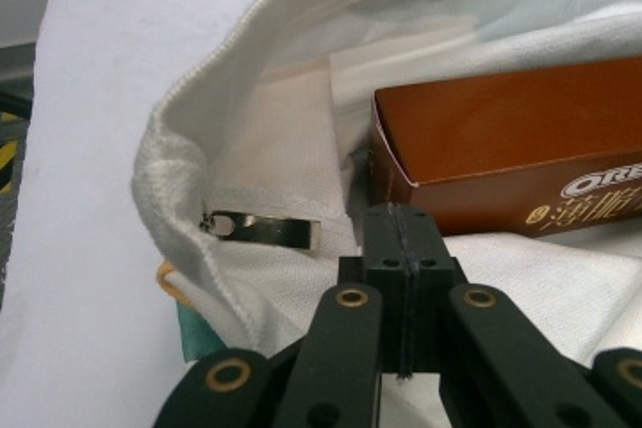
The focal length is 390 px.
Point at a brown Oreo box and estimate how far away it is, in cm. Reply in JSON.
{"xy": [553, 152], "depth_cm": 12.6}
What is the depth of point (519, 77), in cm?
14.8
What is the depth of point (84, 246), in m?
0.163
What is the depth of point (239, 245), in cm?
9.0
